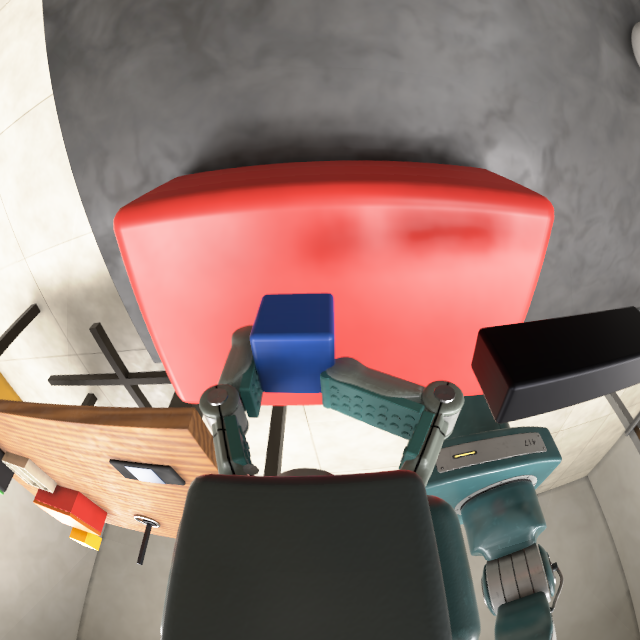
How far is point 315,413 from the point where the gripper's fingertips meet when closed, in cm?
156.4

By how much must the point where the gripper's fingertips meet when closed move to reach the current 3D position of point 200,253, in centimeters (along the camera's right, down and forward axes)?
(-6.2, -4.7, 3.9)

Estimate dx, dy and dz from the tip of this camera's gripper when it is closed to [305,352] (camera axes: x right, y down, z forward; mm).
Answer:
(-4, -2, -22)

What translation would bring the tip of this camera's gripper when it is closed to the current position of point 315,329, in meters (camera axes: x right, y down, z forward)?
(-0.001, -0.009, -0.023)

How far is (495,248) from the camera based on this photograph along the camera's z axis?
0.510 feet

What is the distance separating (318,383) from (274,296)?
34mm

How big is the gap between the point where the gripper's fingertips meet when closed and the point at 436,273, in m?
0.09

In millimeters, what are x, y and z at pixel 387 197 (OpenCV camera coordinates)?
(32, -58, 144)

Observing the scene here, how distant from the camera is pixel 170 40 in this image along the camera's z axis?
0.16 m

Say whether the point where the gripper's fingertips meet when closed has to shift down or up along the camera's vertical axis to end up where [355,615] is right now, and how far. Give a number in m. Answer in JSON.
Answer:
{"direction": "down", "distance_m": 0.017}

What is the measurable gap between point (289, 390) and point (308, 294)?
0.112 feet

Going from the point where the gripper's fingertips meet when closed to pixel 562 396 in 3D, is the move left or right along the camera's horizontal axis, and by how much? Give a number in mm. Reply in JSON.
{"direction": "right", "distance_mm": 83}

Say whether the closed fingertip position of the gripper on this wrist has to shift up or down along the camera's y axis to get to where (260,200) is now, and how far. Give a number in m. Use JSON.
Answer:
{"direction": "up", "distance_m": 0.069}

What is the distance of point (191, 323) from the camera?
186 mm

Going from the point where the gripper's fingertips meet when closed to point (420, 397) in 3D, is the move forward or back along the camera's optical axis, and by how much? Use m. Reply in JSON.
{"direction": "back", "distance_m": 0.030}

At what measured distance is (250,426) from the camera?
1.69 metres

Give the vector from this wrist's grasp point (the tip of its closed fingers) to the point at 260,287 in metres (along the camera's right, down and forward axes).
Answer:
(-0.031, -0.030, 0.052)

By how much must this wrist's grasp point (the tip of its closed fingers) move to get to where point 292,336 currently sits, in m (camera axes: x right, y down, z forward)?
(-0.007, -0.007, -0.025)

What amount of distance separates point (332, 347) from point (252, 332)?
25 mm

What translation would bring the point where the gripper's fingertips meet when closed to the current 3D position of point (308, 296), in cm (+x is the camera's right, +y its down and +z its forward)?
(-0.3, -2.0, -0.8)
